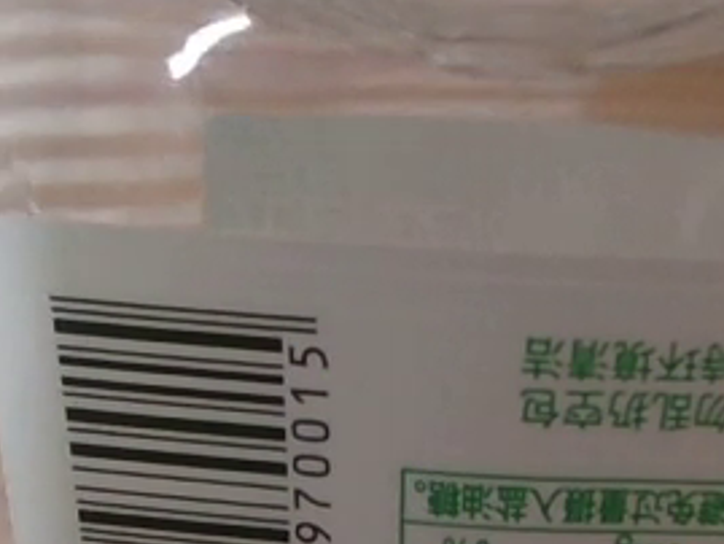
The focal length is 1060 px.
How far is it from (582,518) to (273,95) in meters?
0.081

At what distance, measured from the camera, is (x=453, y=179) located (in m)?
0.057

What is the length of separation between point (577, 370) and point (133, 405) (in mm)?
24

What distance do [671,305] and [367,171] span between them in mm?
18

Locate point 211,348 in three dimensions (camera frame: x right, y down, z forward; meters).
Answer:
(-0.008, 0.004, 0.056)

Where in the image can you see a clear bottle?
[518, 510]

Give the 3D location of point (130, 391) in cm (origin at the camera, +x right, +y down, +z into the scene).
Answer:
(-1.2, 0.6, 5.8)

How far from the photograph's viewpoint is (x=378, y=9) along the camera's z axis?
12.8 cm

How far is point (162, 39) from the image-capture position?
12.0 centimetres

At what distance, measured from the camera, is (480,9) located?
0.435 feet

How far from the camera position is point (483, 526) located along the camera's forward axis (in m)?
0.055

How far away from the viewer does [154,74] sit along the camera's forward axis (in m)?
0.121

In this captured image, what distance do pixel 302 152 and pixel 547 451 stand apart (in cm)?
2.1

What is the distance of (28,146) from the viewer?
0.120 metres

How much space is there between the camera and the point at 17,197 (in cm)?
12.0
